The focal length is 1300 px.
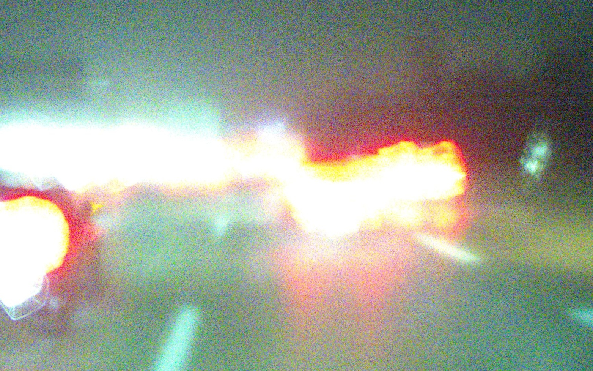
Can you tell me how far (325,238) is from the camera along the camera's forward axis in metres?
20.1

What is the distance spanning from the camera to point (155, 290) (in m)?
14.3

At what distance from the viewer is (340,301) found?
44.0 ft

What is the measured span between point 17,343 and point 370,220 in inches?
465

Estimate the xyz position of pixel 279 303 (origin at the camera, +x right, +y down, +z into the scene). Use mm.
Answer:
(-178, 1186, 13100)

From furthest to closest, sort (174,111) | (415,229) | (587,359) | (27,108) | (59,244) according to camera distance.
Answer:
(174,111)
(27,108)
(415,229)
(587,359)
(59,244)

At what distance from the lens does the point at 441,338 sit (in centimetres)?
1099

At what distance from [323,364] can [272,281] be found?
613 cm

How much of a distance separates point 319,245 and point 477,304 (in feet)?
24.6

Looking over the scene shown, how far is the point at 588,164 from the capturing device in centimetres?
4847

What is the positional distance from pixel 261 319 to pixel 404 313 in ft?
4.36

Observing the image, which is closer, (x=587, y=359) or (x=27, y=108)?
(x=587, y=359)

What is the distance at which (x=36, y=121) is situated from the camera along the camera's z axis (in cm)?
4864

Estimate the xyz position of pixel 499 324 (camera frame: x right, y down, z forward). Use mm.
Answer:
(1832, 1246, 11759)

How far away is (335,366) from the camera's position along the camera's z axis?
9.47 meters

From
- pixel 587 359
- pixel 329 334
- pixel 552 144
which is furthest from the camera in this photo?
pixel 552 144

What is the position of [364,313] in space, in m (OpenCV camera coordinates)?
(0.65, 1.21, 12.47)

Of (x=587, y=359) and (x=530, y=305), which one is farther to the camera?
(x=530, y=305)

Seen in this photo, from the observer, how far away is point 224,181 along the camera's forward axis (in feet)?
206

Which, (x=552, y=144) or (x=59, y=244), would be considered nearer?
(x=59, y=244)

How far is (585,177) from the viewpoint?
48.6 m

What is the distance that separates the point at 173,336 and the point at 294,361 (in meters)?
1.63

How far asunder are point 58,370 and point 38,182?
130 cm
